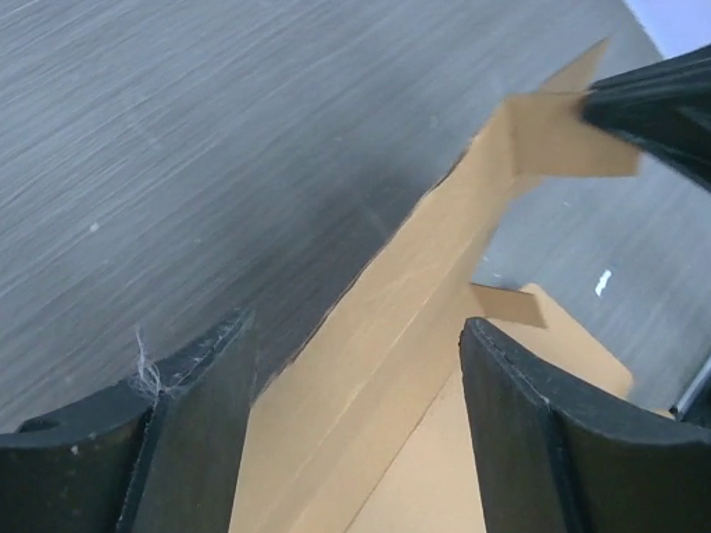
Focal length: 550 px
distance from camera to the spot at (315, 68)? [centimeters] 49 cm.
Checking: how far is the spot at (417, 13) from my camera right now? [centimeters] 54 cm.
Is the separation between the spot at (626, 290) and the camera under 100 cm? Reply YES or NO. YES.
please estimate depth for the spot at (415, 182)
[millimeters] 512 mm.
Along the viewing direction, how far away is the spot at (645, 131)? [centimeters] 22 cm.
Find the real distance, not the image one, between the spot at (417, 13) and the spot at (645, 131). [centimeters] 38 cm.
